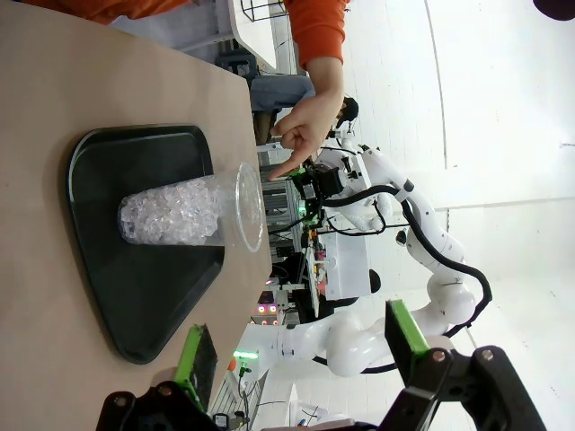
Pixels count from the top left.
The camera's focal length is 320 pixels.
Who's farther from the camera here, pixel (345, 322) or the tall cup near (189, 211)? Use a full sentence.
Of pixel (345, 322) and the tall cup near (189, 211), the more distant from the viewpoint is pixel (345, 322).
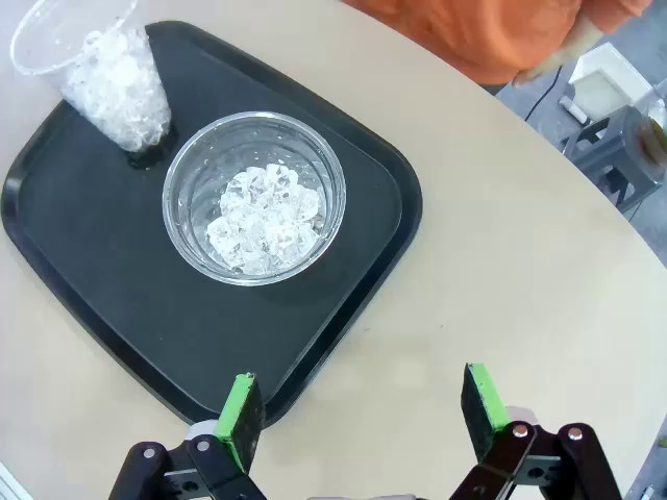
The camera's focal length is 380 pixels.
Who's farther from the camera here, pixel (145, 103) or pixel (498, 15)? Use a full sentence.
Of pixel (145, 103) and pixel (498, 15), the more distant from the viewpoint is pixel (498, 15).
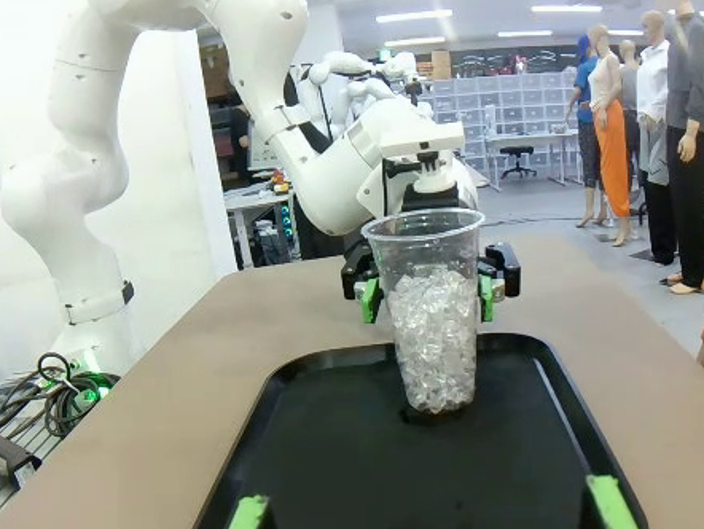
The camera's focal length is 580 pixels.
Who's farther from the camera here, pixel (32, 389) or the cup near (430, 317)? Use a full sentence.
Of pixel (32, 389) and the cup near (430, 317), the more distant from the viewpoint is pixel (32, 389).
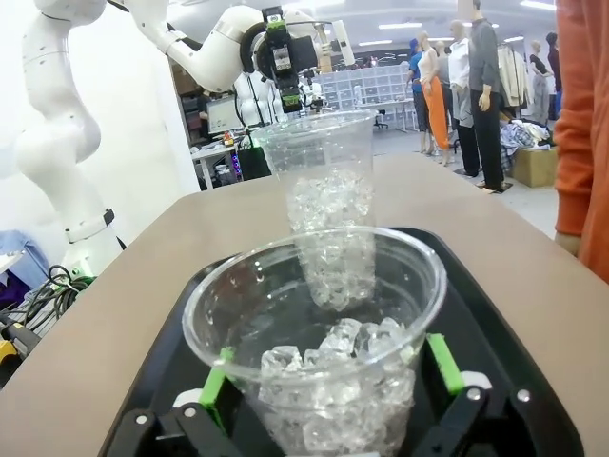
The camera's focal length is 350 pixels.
Who's farther from the camera here, pixel (422, 16) or the short iced cup near (314, 333)? Use a full sentence.
Of pixel (422, 16) and the short iced cup near (314, 333), the more distant from the viewpoint is pixel (422, 16).
